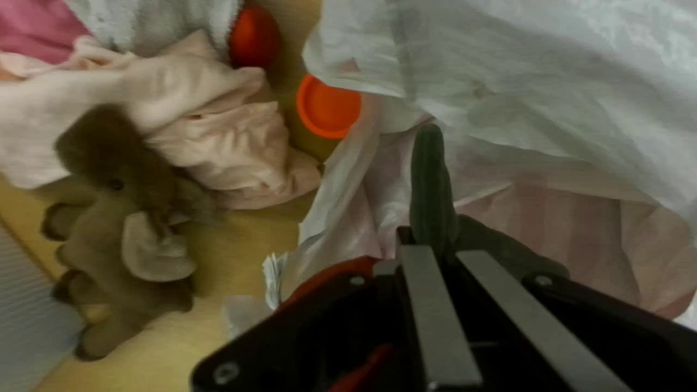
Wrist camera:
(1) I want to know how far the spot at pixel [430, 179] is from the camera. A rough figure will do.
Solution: approx. 149 millimeters
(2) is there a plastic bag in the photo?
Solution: yes, there's a whitish plastic bag.
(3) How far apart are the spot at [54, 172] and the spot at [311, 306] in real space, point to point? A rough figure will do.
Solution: approx. 291 millimeters
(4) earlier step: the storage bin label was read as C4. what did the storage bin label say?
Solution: C4
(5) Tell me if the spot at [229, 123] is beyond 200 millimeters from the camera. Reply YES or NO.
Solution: YES
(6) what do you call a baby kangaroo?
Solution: a joey
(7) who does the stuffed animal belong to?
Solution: i can't tell who owns it from a photo.
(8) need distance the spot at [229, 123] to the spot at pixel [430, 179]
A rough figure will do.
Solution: approx. 172 millimeters
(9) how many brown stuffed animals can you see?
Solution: just one
